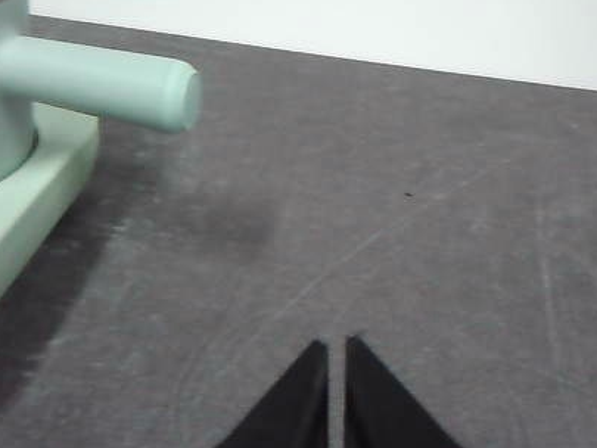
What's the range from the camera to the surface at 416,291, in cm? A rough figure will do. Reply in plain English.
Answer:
The surface at 416,291 lies at roughly 37 centimeters from the camera.
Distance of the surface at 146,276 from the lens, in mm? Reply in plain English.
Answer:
The surface at 146,276 lies at roughly 353 millimeters from the camera.
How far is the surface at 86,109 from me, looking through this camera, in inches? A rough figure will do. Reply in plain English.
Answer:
The surface at 86,109 is at a depth of 11 inches.
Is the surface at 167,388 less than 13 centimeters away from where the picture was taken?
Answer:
no
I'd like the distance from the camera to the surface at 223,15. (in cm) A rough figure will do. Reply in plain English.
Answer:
The estimated depth of the surface at 223,15 from the camera is 70 centimeters.
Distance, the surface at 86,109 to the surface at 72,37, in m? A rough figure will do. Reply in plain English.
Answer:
From the surface at 86,109 to the surface at 72,37 it is 0.41 meters.
